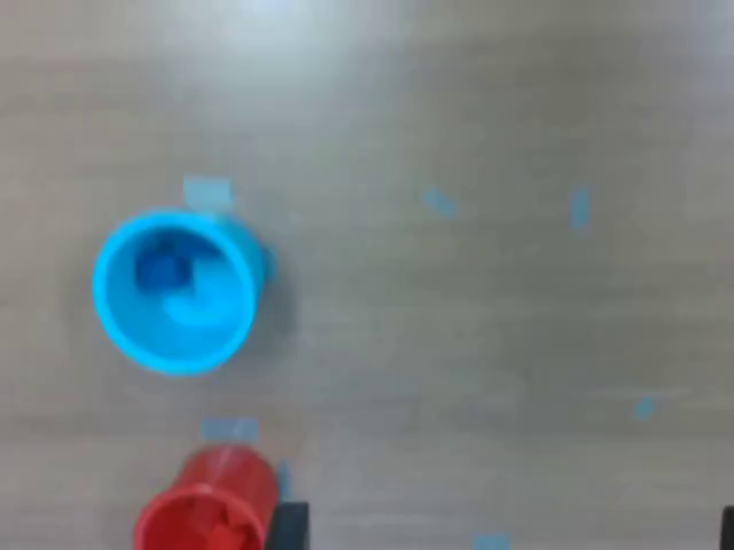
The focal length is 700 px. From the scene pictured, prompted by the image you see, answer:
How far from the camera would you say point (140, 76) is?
46.6cm

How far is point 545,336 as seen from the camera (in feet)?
1.634

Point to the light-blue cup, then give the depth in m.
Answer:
[178,292], 0.500 m

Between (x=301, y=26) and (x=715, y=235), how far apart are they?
0.305 metres

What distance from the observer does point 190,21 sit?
0.454 m

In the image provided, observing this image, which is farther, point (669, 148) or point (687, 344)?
point (687, 344)

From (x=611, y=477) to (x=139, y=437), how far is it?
35.6 cm

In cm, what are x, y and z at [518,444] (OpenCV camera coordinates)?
(11.3, 12.4, 52.2)

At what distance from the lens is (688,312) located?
1.598 ft

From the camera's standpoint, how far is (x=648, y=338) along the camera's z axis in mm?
494

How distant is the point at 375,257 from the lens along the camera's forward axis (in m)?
0.490

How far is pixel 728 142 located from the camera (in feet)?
1.493

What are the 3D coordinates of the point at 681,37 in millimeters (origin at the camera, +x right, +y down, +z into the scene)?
(196, -149, 439)

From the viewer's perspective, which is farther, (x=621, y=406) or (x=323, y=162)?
(x=621, y=406)

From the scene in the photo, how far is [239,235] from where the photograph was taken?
45.4 centimetres

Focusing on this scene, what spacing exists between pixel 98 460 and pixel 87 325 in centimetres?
11.0

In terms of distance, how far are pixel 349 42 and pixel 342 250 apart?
0.450 feet

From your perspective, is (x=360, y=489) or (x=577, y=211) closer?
(x=577, y=211)

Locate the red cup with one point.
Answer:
(209, 504)
